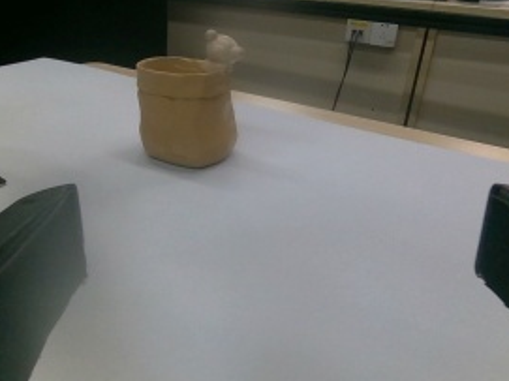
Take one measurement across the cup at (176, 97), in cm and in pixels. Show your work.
Real size ≈ 7.7 cm
Opposite edges: (138, 95), (231, 101)
Size in the image = √((231 − 138)² + (101 − 95)²) = 93 px
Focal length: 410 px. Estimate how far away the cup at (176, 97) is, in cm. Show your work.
Depth = focal length × real size / size in the image = 410 × 7.7 / 93 = 33.9 cm
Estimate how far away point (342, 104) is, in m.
1.541
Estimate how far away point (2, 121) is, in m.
0.420
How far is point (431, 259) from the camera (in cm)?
24.4
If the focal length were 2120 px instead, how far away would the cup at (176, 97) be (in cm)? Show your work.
Depth = focal length × real size / size in the image = 2120 × 7.7 / 93 = 175.5 cm
